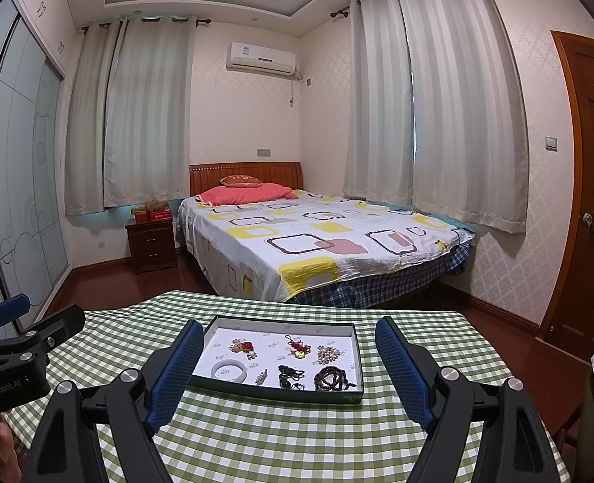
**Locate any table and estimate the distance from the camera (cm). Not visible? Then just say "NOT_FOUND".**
(x=286, y=447), 28 cm

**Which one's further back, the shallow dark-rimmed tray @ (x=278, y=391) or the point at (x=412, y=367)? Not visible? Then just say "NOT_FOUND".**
The shallow dark-rimmed tray @ (x=278, y=391)

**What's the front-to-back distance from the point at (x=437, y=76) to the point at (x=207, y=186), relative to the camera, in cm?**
116 cm

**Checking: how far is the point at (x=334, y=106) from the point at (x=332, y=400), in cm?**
278 cm

